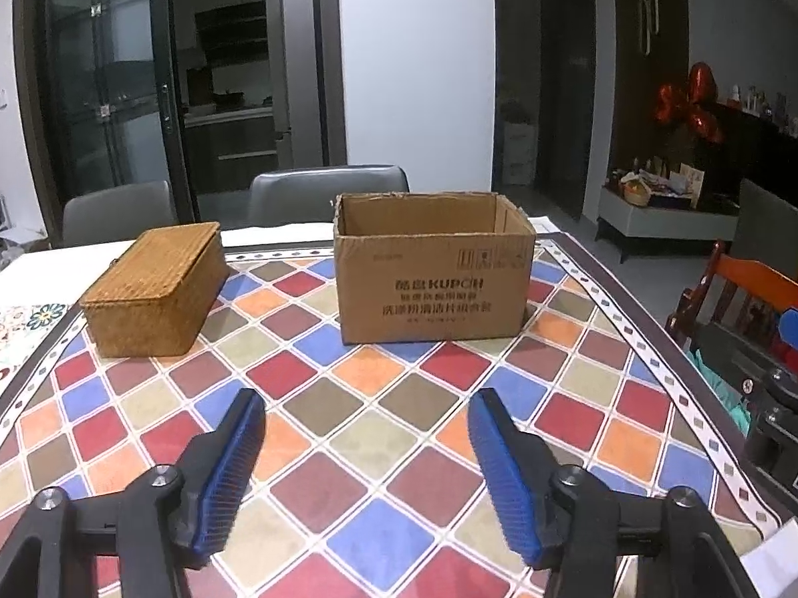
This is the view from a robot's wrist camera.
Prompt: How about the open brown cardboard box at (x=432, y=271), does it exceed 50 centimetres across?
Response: No.

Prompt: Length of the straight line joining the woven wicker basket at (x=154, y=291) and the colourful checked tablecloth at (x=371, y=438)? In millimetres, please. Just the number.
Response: 321

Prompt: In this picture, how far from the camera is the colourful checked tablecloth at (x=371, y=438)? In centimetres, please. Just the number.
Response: 38.8

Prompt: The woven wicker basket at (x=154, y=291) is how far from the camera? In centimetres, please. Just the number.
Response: 47.3

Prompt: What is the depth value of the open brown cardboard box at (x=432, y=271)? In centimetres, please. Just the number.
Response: 46.0

